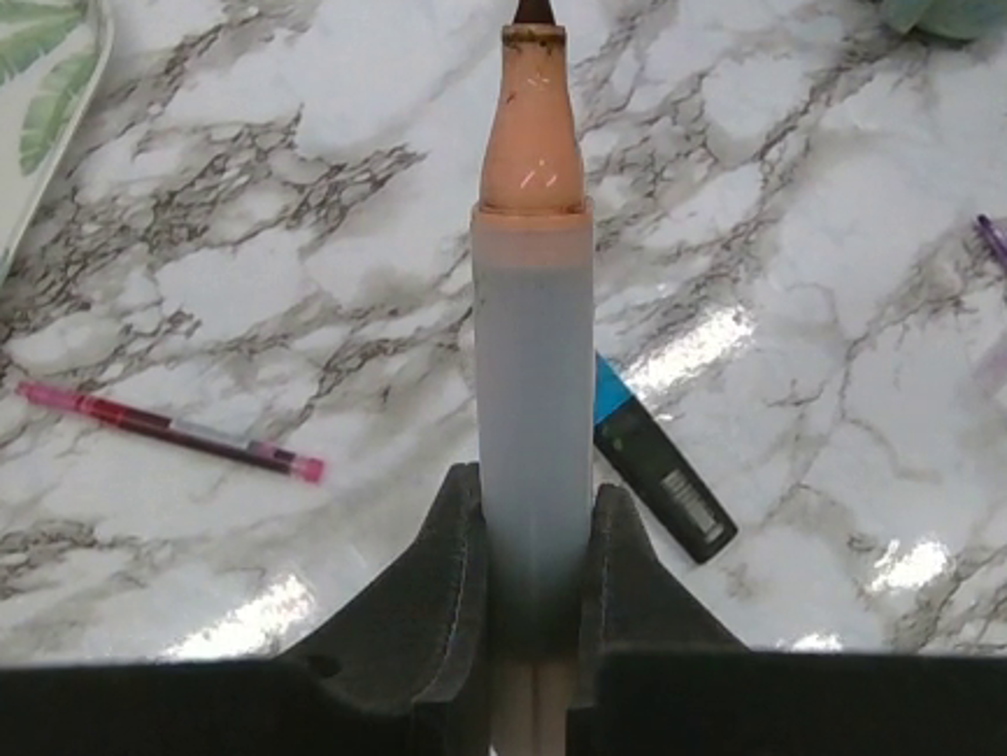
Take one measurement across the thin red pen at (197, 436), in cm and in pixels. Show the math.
Real size ≈ 11.6 cm
Edge pixels: (17, 387), (322, 471)
Size in the image = √((322 − 17)² + (471 − 387)²) = 316 px
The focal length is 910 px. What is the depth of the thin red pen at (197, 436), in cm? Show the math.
Depth = focal length × real size / size in the image = 910 × 11.6 / 316 = 33.4 cm
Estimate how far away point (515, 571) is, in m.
0.12
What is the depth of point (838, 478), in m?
0.41
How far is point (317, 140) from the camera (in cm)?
40.1
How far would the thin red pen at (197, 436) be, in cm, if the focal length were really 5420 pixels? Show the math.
Depth = focal length × real size / size in the image = 5420 × 11.6 / 316 = 199.0 cm
